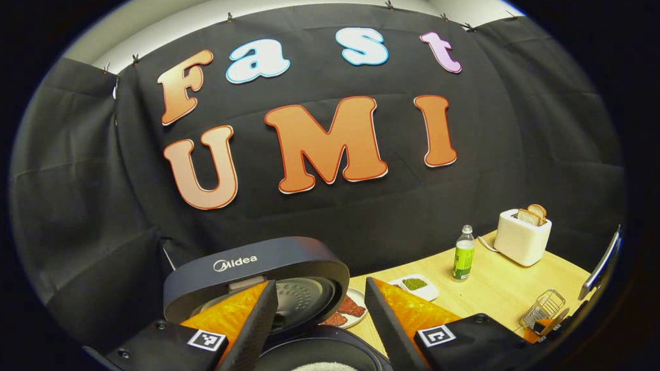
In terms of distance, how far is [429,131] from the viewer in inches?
26.06

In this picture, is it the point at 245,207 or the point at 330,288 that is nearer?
the point at 330,288

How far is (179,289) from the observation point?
4.82 inches

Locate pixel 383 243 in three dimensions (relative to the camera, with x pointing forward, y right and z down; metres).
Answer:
(0.699, 0.196, 0.233)

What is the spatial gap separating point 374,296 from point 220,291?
0.12 m

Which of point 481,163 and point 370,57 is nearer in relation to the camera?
point 370,57

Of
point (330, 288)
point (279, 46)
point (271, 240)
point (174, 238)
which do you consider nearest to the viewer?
point (271, 240)

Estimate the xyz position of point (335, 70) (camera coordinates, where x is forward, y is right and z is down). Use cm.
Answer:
(60.0, 2.5, -44.0)

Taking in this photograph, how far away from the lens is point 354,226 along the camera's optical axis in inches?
26.29

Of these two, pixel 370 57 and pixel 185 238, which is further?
pixel 185 238

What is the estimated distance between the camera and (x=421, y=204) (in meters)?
0.70

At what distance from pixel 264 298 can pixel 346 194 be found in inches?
21.76

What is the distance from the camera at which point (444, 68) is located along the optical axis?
63.9cm

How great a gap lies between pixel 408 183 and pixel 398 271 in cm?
36.2

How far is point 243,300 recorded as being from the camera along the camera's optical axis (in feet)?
0.34

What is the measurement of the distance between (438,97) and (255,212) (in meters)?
0.83

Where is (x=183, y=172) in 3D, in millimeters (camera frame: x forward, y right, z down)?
(646, -557, -66)

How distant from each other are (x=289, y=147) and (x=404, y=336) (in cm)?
61.0

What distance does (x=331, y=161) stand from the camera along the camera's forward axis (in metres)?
0.63

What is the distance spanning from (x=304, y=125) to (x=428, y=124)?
43.5 centimetres

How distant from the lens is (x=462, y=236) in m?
0.52

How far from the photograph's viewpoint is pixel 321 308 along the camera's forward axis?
0.883 ft

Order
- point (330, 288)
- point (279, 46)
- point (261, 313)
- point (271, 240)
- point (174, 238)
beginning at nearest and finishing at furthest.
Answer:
point (261, 313), point (271, 240), point (330, 288), point (279, 46), point (174, 238)
